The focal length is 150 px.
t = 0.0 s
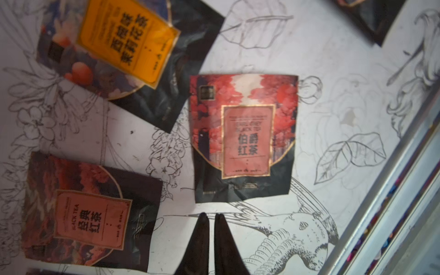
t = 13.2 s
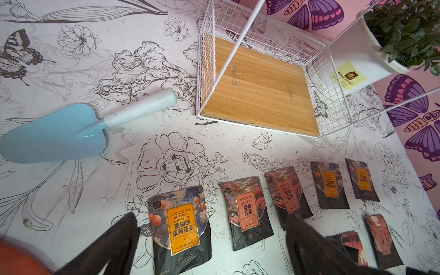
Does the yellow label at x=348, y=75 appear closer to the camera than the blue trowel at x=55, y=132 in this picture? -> no
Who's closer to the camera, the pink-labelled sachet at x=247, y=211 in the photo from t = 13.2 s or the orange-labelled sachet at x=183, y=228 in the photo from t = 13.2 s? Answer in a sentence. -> In the depth comparison of the pink-labelled sachet at x=247, y=211 in the photo from t = 13.2 s and the orange-labelled sachet at x=183, y=228 in the photo from t = 13.2 s, the closer one is the orange-labelled sachet.
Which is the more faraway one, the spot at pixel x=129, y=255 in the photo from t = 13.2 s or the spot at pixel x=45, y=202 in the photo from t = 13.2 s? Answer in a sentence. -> In terms of distance to the camera, between the spot at pixel x=129, y=255 in the photo from t = 13.2 s and the spot at pixel x=45, y=202 in the photo from t = 13.2 s the larger belongs to the spot at pixel x=45, y=202 in the photo from t = 13.2 s.
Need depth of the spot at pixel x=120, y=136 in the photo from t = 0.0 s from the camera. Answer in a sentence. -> In camera coordinates, the spot at pixel x=120, y=136 in the photo from t = 0.0 s has a depth of 104 mm.
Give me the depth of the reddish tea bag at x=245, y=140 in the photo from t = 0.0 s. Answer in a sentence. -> Looking through the camera, the reddish tea bag at x=245, y=140 in the photo from t = 0.0 s is about 112 mm away.
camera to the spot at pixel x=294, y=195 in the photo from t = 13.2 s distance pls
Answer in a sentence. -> The estimated depth of the spot at pixel x=294, y=195 in the photo from t = 13.2 s from the camera is 286 mm.
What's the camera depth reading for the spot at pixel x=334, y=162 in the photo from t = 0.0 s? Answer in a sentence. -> Relative to the camera, the spot at pixel x=334, y=162 in the photo from t = 0.0 s sits at a depth of 126 mm.
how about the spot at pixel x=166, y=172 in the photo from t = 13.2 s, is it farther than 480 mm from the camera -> no
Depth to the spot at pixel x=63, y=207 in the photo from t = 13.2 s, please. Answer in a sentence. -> The camera's distance to the spot at pixel x=63, y=207 in the photo from t = 13.2 s comes out to 174 mm.
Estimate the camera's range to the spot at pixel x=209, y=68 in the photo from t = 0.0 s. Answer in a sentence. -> From where the picture was taken, the spot at pixel x=209, y=68 in the photo from t = 0.0 s is about 102 mm away.
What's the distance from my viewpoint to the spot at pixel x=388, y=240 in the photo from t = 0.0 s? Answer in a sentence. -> Relative to the camera, the spot at pixel x=388, y=240 in the photo from t = 0.0 s sits at a depth of 148 mm.
